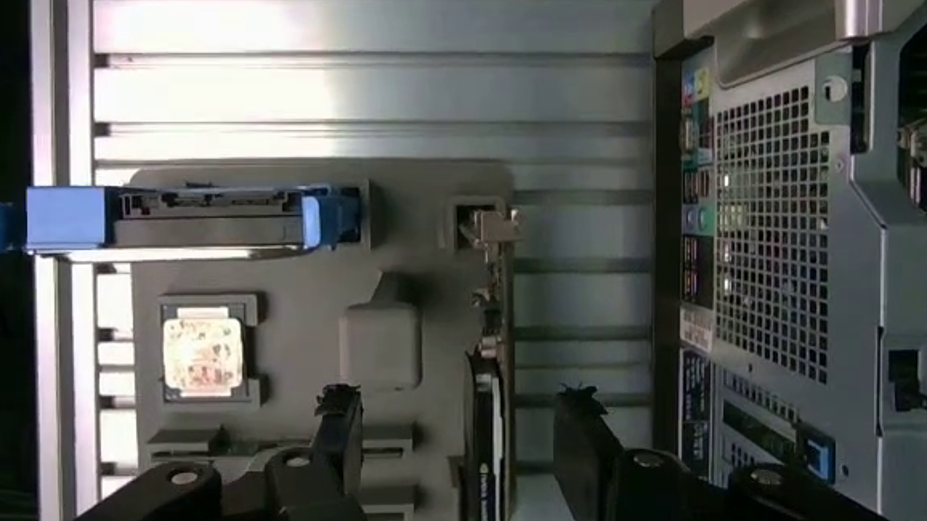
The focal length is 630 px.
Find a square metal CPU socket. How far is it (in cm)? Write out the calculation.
Location: (206, 327)
Endpoints: (210, 295), (210, 401)
Size in the image = 401 − 295 = 106 px
Real size ≈ 5.9 cm
Distance = focal length × real size ÷ size in the image = 630 × 5.9 ÷ 106 = 35.1 cm
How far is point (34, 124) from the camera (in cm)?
36.4
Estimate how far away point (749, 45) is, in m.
0.293
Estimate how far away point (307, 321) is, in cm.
36.1
